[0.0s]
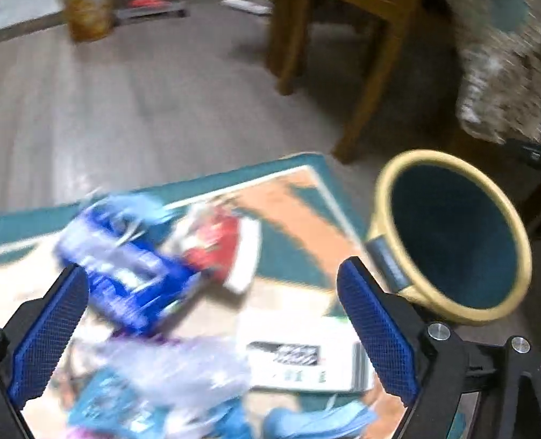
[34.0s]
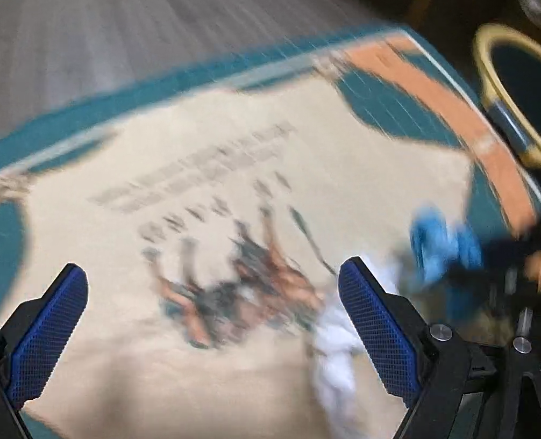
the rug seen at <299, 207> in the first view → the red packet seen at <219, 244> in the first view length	12 centimetres
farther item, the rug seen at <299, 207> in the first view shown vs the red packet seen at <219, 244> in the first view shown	the rug
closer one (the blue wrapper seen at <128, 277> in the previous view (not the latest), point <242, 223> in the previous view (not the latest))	the blue wrapper seen at <128, 277> in the previous view (not the latest)
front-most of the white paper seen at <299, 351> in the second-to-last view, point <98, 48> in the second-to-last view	the white paper seen at <299, 351> in the second-to-last view
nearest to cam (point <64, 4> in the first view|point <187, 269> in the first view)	point <187, 269> in the first view
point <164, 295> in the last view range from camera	20 centimetres
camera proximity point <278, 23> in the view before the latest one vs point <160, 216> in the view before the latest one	point <160, 216> in the view before the latest one
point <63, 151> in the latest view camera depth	24 centimetres
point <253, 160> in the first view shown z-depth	75 centimetres
